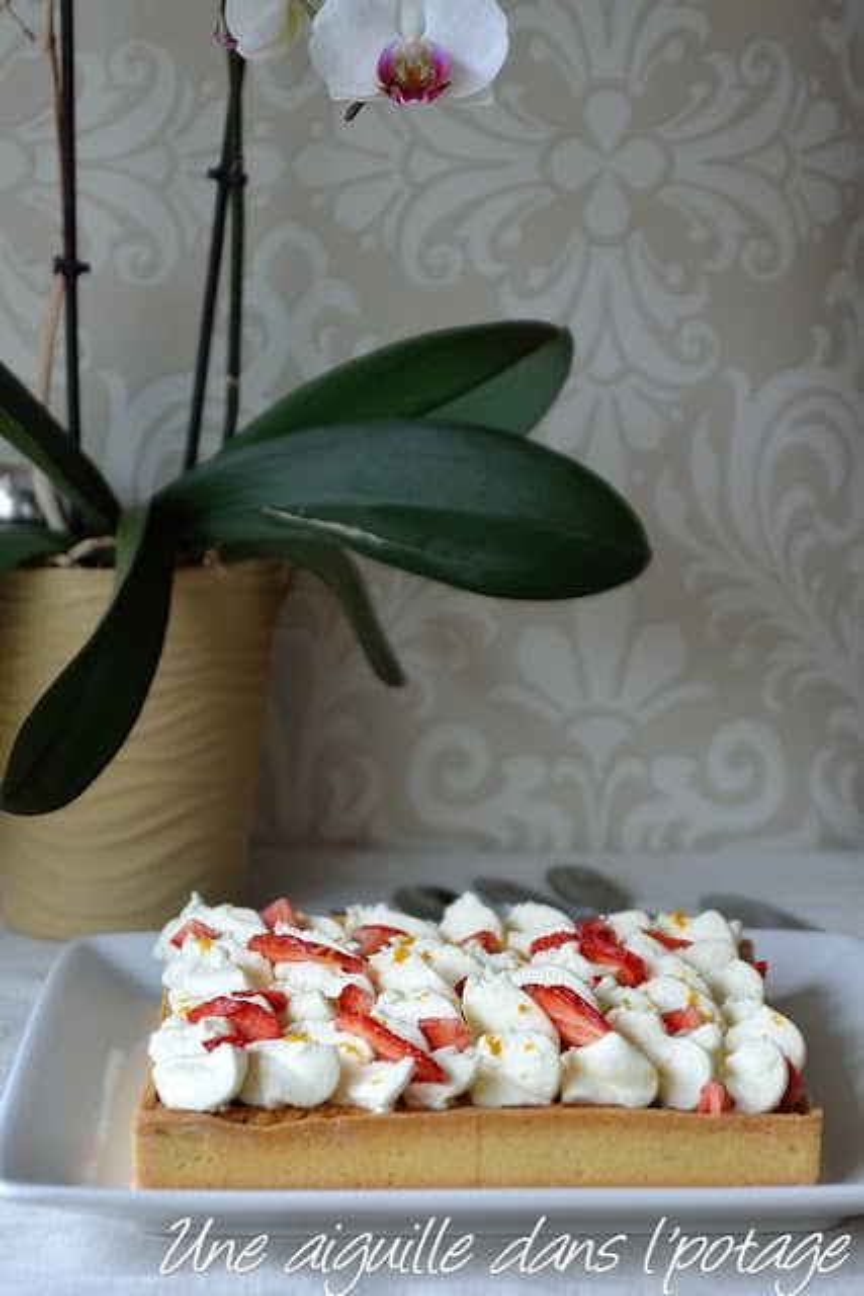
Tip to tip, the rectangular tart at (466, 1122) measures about 21.3 centimetres.
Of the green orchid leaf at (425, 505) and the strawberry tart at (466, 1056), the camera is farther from the green orchid leaf.
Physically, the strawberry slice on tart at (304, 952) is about 4.3 centimetres in length.
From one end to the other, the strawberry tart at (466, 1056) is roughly 20.6 centimetres.
